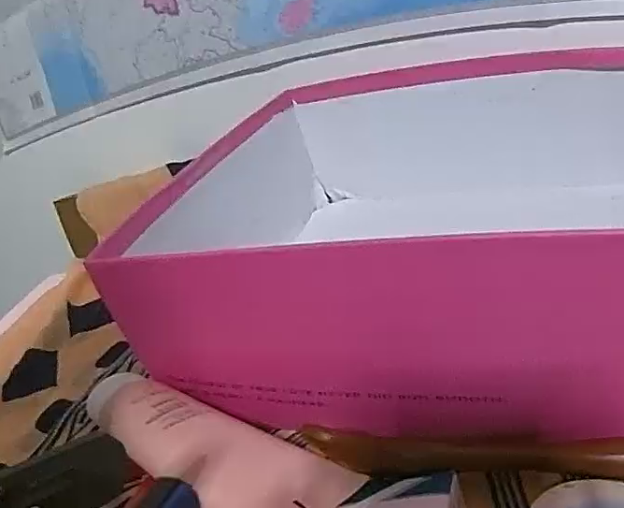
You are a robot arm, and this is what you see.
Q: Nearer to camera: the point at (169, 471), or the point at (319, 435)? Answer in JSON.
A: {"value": "point at (169, 471)"}
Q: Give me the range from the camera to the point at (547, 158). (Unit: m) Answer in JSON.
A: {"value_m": 0.384}
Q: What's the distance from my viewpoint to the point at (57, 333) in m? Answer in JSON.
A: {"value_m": 0.466}
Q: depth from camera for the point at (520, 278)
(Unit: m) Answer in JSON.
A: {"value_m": 0.175}
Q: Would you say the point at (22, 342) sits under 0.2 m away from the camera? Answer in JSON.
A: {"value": false}
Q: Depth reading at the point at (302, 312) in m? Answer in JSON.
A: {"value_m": 0.224}
